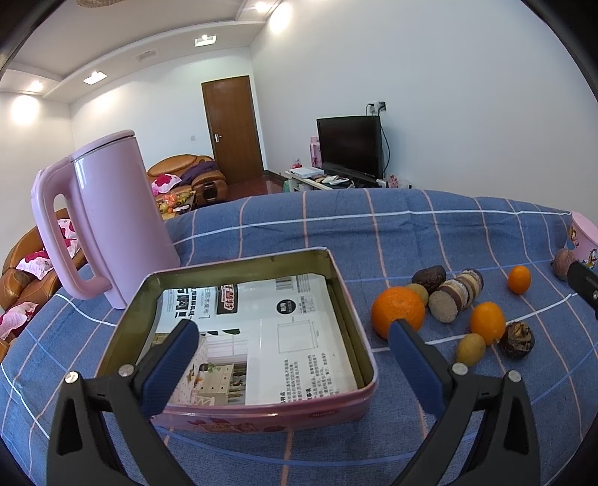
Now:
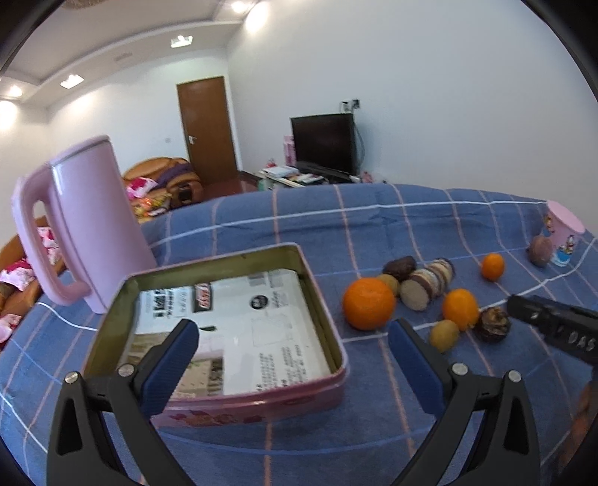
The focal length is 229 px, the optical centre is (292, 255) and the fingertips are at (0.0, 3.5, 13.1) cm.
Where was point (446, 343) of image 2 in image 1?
[473, 358]
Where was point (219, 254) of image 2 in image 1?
[245, 256]
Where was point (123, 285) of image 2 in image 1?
[144, 283]
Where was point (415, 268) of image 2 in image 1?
[445, 278]
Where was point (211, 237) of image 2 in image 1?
[237, 237]
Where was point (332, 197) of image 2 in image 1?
[362, 201]
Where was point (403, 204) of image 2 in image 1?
[433, 211]
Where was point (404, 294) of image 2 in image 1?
[433, 305]
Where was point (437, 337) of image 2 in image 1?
[464, 351]
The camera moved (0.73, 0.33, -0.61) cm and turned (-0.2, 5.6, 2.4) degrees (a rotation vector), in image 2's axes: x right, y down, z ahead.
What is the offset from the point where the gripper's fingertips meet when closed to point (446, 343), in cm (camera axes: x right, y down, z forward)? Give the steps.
Same point in image 1: (473, 358)
Lens distortion: too large to triangulate
Estimated depth ~ 14.1 cm
Right of the camera ~ 12.2 cm
Down from the camera ~ 6.9 cm
Offset = (right, down, depth) - fingertips = (12.2, 6.9, 14.1) - (0.0, 3.5, 13.1) = (12.2, 3.4, 1.0) cm
Is that point where the fingertips would close? no
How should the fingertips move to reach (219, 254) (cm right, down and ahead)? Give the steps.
Same point in image 1: (245, 256)
Lens distortion: small
With the camera's turn undone = (245, 256) rotated by (0.2, -5.6, -2.4) degrees = (221, 258)
Parallax in y = 258 - 254 = 4 px, too small to triangulate
Estimated depth ~ 30.1 cm
Right of the camera ~ -10.0 cm
Down from the camera ~ -0.2 cm
Offset = (right, down, depth) - fingertips = (-10.0, -0.2, 30.1) - (0.0, 3.5, 13.1) = (-10.0, -3.7, 17.0) cm
Is that point where the fingertips would close? no
